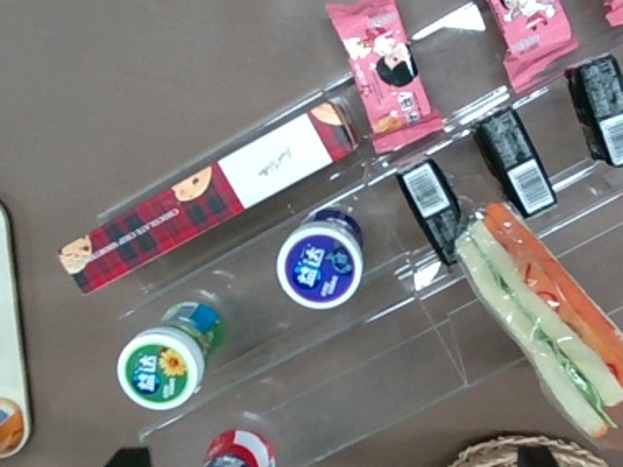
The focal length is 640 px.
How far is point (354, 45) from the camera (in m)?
0.486
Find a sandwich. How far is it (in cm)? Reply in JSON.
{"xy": [554, 319], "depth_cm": 36.3}
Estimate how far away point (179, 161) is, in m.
0.570
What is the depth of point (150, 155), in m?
0.569
